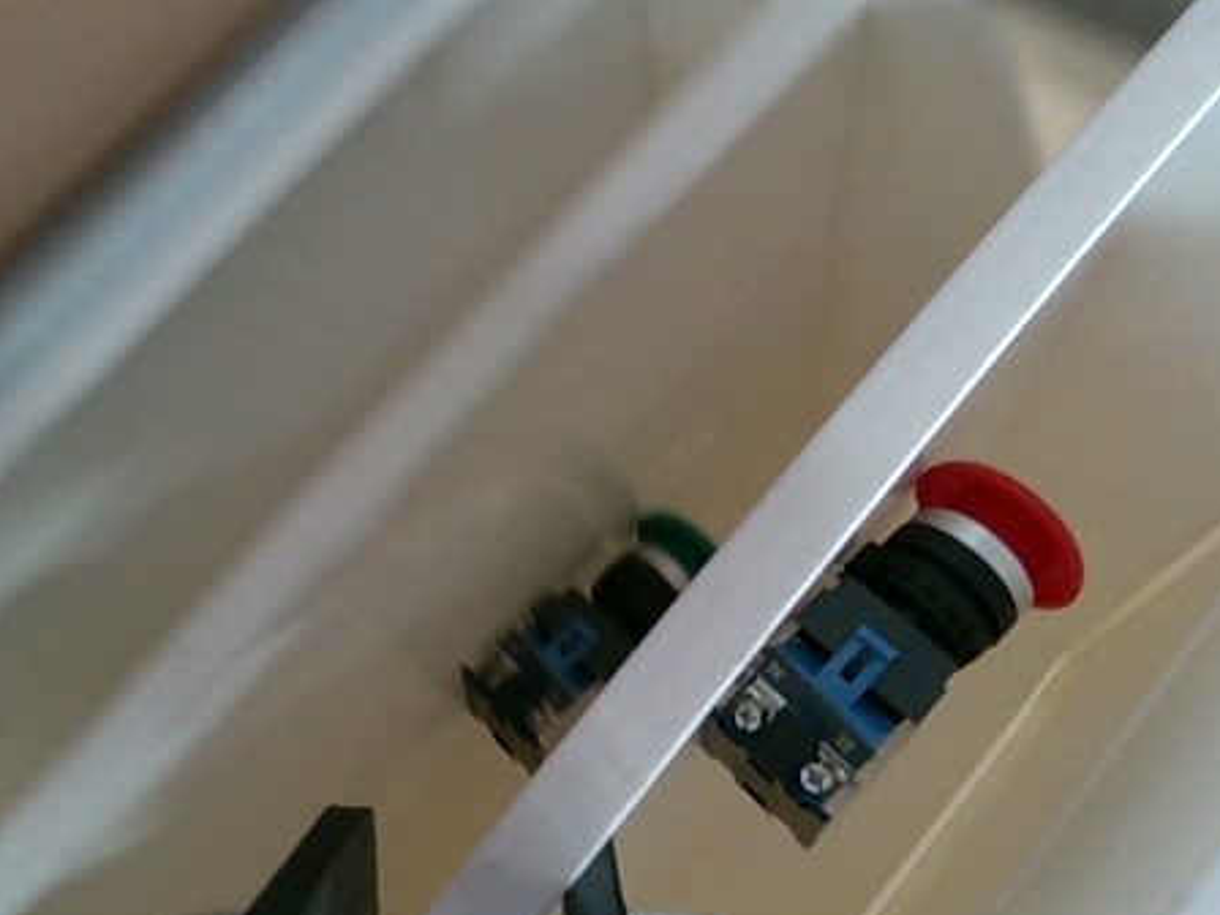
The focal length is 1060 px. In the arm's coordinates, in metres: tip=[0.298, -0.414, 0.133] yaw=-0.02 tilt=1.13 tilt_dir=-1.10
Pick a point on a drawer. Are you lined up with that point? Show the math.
Drawer: at (788, 537)
Going straight down, the gripper lands at: (271, 667)
Offset right in the image ≈ 0.057 m
Offset up in the image ≈ 0.043 m
Image right, in the arm's axes = (cos(yaw), sin(yaw)) = (cos(-0.02), sin(-0.02)) = (1.000, -0.020)
Image up, in the arm's axes = (-sin(yaw), cos(yaw)) = (0.020, 1.000)
Move = offset right × image right + offset up × image up = 0.057 × (1.000, -0.020) + 0.043 × (0.020, 1.000) = (0.058, 0.042) m
New position = tip + move = (0.298, -0.414) + (0.058, 0.042) = (0.356, -0.372) m
Distance to move = √(0.058² + 0.042²) = 0.072 m
Lined up (within 0.02 m)? 0.072 ≥ 0.02, so no
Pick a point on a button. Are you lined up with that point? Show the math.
Button: at (905, 635)
Going straight down, the gripper lands at: (271, 667)
Offset right in the image ≈ 0.093 m
Offset up in the image ≈ -0.022 m (measured in the arm's xy plane; from this camera angle, the point appears above the landing spot)
Image right, in the arm's axes = (cos(yaw), sin(yaw)) = (cos(-0.02), sin(-0.02)) = (1.000, -0.020)
Image up, in the arm's axes = (-sin(yaw), cos(yaw)) = (0.020, 1.000)
Move = offset right × image right + offset up × image up = 0.093 × (1.000, -0.020) + (-0.022) × (0.020, 1.000) = (0.093, -0.024) m
New position = tip + move = (0.298, -0.414) + (0.093, -0.024) = (0.391, -0.438) m
Distance to move = √(0.093² + (-0.024)²) = 0.096 m
Lined up (within 0.02 m)? 0.096 ≥ 0.02, so no
